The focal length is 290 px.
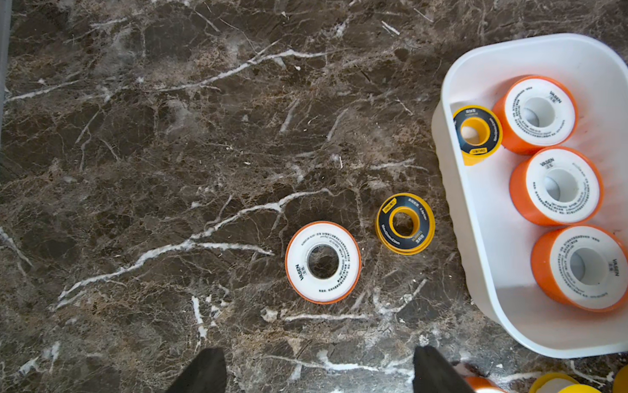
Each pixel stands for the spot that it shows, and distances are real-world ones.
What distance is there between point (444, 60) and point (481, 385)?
1.021ft

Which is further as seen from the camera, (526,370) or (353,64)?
(353,64)

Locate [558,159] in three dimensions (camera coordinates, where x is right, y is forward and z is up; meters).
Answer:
(0.236, 0.274, 0.034)

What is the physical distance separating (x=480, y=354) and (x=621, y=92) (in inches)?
9.97

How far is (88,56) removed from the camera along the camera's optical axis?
357 mm

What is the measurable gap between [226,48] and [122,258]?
0.252 m

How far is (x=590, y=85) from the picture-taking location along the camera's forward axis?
27.2 centimetres

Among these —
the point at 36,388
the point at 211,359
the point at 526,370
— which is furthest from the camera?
the point at 36,388

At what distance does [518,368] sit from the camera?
0.264m

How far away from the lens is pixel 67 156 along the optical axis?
0.332 meters

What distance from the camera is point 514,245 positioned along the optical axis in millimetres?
284

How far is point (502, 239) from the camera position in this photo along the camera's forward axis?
0.936 ft

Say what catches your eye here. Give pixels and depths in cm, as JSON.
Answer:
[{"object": "white-orange spool", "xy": [322, 261], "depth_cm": 29.3}, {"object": "yellow dark-faced spool", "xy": [404, 224], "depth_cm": 29.6}]

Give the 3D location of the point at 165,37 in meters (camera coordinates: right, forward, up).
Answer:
(-0.183, 0.356, 0.183)

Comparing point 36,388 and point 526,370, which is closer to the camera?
point 526,370

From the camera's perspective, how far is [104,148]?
33.2 centimetres

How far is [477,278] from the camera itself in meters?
0.242

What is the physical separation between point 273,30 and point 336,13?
0.079 meters
